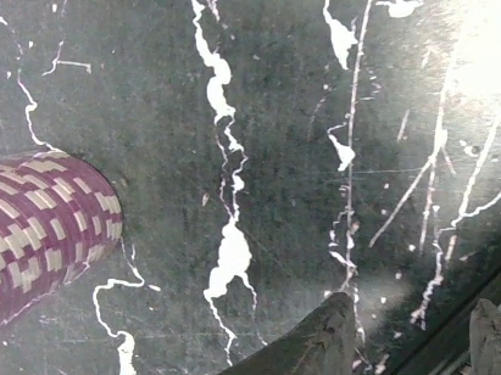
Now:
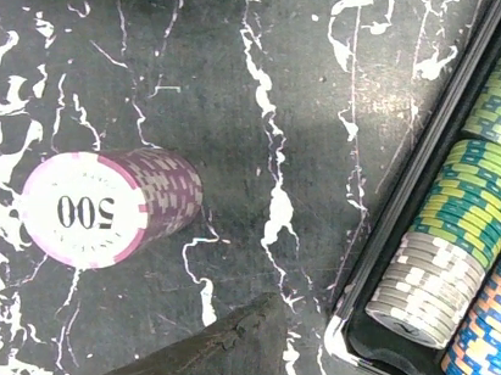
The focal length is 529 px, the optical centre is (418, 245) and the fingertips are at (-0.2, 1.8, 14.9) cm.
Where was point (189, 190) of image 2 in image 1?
[92, 229]
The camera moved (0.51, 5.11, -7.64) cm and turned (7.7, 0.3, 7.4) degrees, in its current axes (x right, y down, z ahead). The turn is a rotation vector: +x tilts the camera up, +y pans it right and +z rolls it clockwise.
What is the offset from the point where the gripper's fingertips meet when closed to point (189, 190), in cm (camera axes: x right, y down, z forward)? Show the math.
In image 1: (92, 229)
Lens distortion: small
Without the rotation = (92, 229) rotated by (-7.7, -0.3, -7.4) degrees = (90, 343)
Disparity in y = 343 - 190 = 153 px
Pixels from centre = 343 - 245 = 98 px
Depth = (focal length · move down - pixels from centre · move ahead) / disparity = (529 · 5.11 - 98 · (-7.64)) / 153 = (2703.19 - (-748.72)) / 153 = 3451.91 / 153 = 22.6 cm
Right of the camera = (x - centre x) · depth / focal length = (189 - 418) · 22.6 / 529 = -9.8 cm
Down from the camera = (y - centre y) · depth / focal length = (190 - 245) · 22.6 / 529 = -2.3 cm
From the fingertips = (right, down, depth) - fingertips = (-9.8, -2.3, 22.6) - (-0.2, 1.8, 14.9) = (-9.6, -4.1, 7.7) cm
Would the fingertips close on that exact spot? no
